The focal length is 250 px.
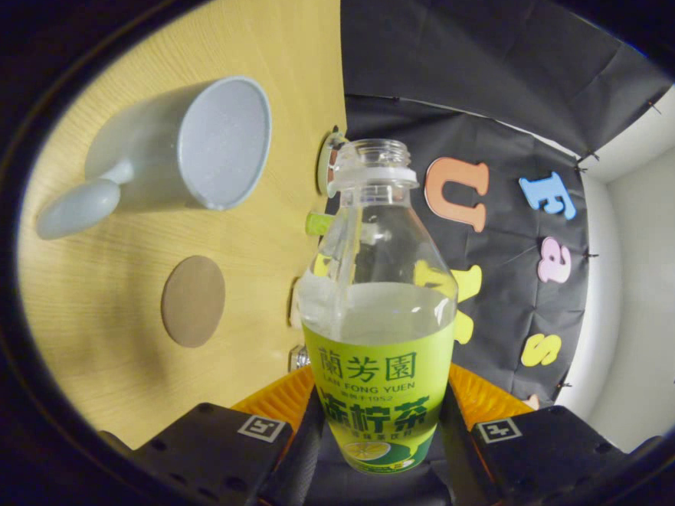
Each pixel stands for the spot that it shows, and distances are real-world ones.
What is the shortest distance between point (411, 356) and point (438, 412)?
53 mm

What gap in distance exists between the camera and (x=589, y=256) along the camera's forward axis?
79.1 cm

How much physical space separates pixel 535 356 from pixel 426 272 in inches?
46.97

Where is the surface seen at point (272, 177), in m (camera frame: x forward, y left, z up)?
(0.463, 0.136, 0.172)

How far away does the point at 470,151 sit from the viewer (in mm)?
862

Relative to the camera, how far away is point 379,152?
3.45 inches

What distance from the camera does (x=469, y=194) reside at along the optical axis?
847 mm

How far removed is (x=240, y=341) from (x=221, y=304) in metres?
0.122

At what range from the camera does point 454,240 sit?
836mm

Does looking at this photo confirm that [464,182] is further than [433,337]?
Yes

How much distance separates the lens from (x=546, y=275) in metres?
0.792

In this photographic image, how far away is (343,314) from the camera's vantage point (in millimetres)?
77

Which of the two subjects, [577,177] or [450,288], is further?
[577,177]

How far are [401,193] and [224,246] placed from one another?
32.2 centimetres

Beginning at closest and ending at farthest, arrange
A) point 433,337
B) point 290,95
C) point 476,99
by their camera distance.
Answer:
1. point 433,337
2. point 290,95
3. point 476,99

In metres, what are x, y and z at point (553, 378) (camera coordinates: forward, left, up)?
(0.705, -1.046, -0.740)

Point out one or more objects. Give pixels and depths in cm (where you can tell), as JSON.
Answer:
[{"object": "black booth wall", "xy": [502, 82]}, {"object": "pale grey cup", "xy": [195, 147]}, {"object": "round brown coaster", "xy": [193, 301], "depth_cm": 27.4}, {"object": "wooden table", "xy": [111, 311]}]

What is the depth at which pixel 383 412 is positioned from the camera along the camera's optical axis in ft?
0.242
